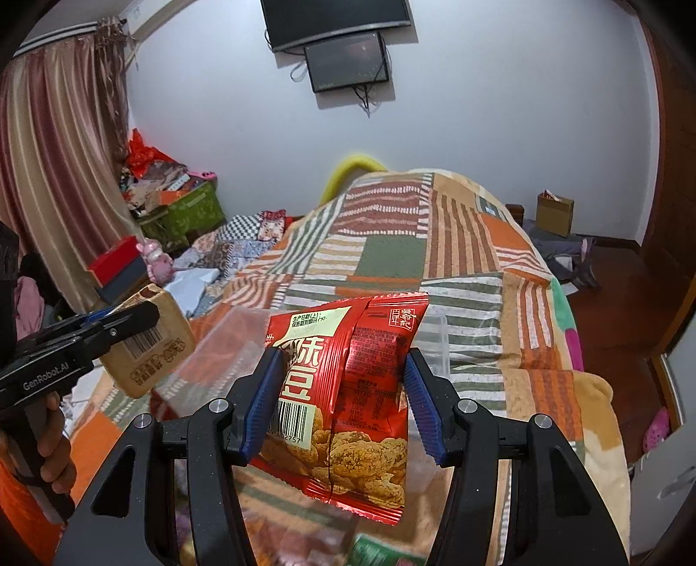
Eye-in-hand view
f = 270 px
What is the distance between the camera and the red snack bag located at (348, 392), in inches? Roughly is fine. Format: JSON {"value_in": 4}
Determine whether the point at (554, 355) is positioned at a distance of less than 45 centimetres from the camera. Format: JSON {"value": true}
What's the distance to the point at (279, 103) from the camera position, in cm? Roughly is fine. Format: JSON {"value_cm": 123}
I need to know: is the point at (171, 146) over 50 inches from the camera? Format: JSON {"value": true}
